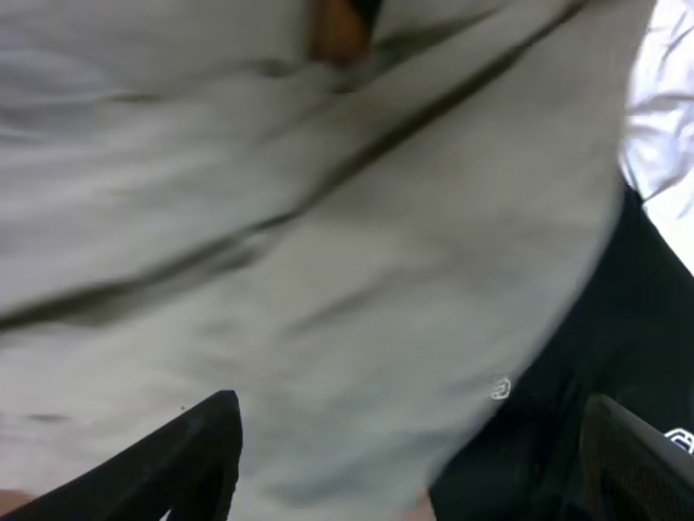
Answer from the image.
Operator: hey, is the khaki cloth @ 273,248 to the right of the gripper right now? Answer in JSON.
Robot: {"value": false}
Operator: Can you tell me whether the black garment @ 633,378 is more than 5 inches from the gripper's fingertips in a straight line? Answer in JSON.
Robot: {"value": true}
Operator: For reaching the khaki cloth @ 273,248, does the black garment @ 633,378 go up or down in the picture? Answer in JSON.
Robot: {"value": "up"}
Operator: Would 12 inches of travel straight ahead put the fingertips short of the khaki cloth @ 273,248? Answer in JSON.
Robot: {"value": false}
